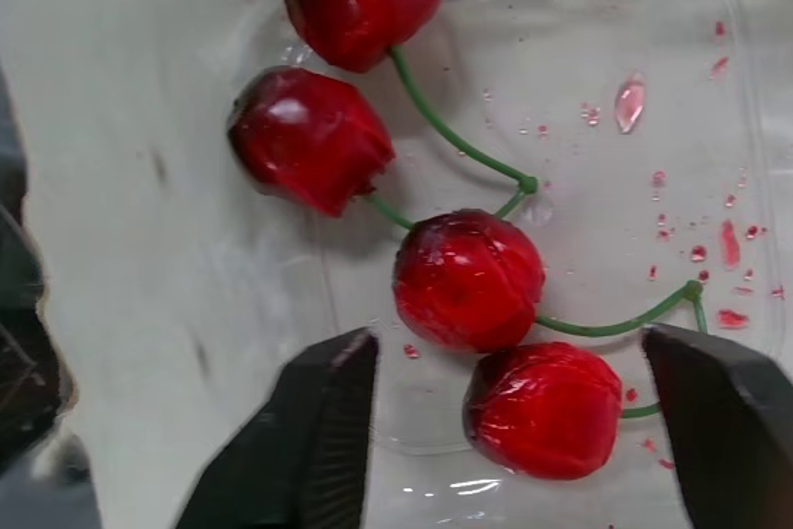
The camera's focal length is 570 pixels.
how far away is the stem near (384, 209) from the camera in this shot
13 cm

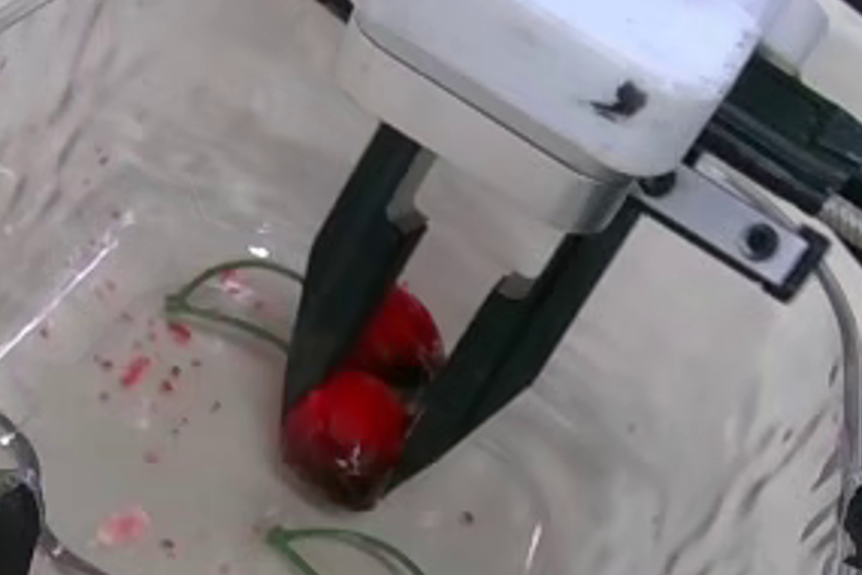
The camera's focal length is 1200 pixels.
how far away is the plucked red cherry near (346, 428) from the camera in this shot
23 cm

